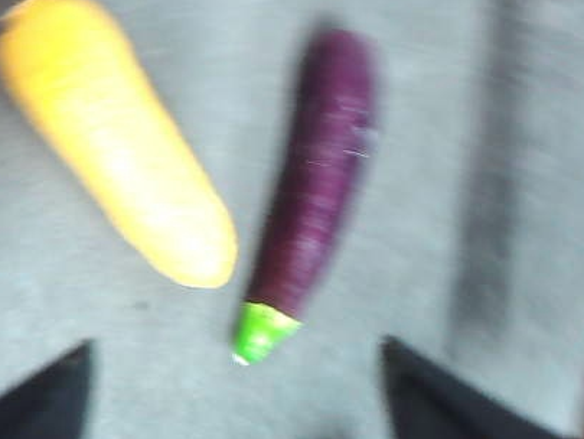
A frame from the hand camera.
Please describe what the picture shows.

A blurry view shows a yellow elongated object and a purple eggplant-like object with a green end lying on a grey surface, with dark gripper fingers at the lower edge.

camera distance: the spot at pixel x=508, y=155 less than the spot at pixel x=320, y=91?

no

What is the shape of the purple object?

Long, slender and slightly curved

what is distance of the spot at pixel x=77, y=179 to the camera
Measure in inches. Reply in plain English.

It's roughly 10.8 in from the lens.

Quick one: depth of the spot at pixel x=518, y=361, in inches? Reply in plain English.

Somewhere near 17.9 in.

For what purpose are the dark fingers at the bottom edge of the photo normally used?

They are normally used to grasp and hold objects.

How far is the corn @ x=114, y=140 from me, looking through this camera, in inches? Reply in plain English.

It's 9.8 in away.

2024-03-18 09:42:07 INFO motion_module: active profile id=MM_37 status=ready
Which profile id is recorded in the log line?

The recorded profile id is MM_37.

